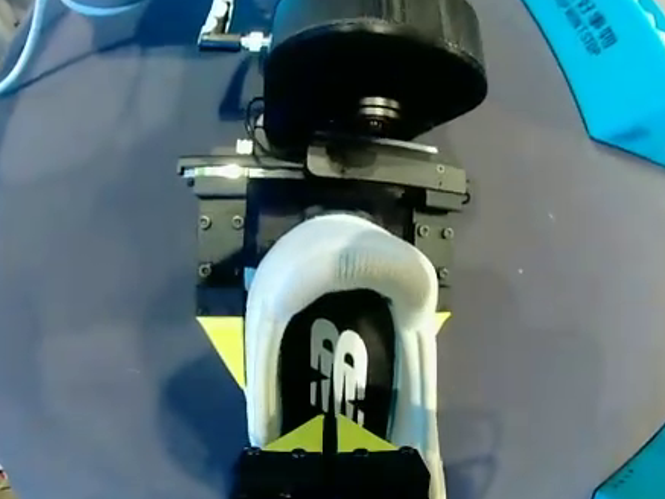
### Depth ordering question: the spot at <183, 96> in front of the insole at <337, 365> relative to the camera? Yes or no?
no

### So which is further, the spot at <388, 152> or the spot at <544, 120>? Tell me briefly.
The spot at <544, 120> lies farther out.

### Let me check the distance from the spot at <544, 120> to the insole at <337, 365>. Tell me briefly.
Best guess: 276 millimeters.

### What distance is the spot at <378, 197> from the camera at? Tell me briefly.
Estimated at 152 millimeters.

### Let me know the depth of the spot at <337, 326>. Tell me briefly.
The spot at <337, 326> sits about 147 millimeters away.

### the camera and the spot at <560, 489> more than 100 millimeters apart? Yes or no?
yes

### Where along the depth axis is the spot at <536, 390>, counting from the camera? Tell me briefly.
Maybe 200 millimeters.

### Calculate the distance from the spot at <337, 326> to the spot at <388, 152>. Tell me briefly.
It's about 82 millimeters.

